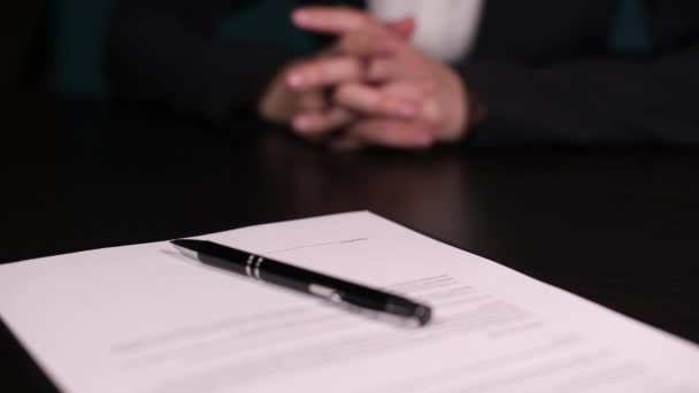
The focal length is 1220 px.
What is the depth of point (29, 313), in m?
0.546
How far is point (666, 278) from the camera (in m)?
0.612
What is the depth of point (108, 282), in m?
0.575
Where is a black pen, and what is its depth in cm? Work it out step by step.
Location: (302, 280)
Edge pixels: (171, 241), (429, 315)
Size in pixels = √((429 − 171)² + (315 − 241)²) = 268 px
Actual size ≈ 12.3 cm
Depth = focal length × actual size / size in pixels = 1220 × 12.3 / 268 = 56.0 cm
